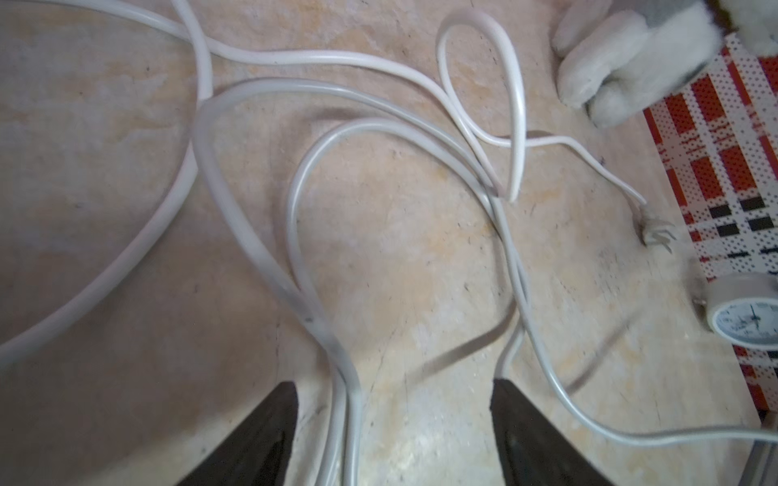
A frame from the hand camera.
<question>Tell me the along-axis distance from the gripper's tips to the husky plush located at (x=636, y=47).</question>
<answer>Approx. 28 centimetres.</answer>
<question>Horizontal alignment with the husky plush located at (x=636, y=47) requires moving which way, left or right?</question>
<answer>Right!</answer>
